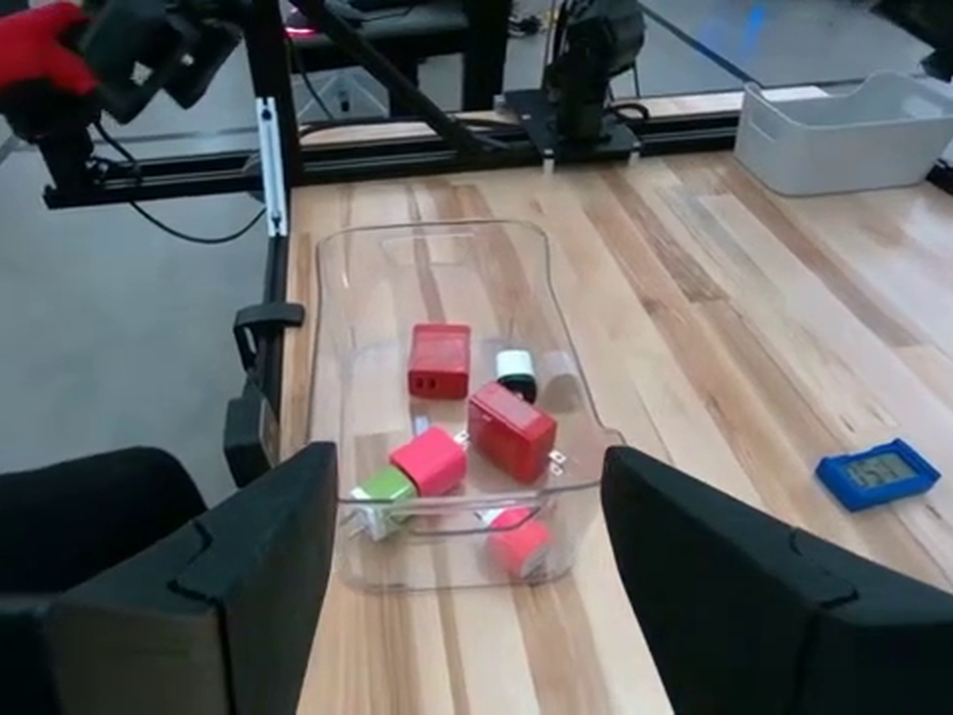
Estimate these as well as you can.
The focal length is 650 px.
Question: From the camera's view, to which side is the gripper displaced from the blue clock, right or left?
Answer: left

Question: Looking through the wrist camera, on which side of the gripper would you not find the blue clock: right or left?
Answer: left

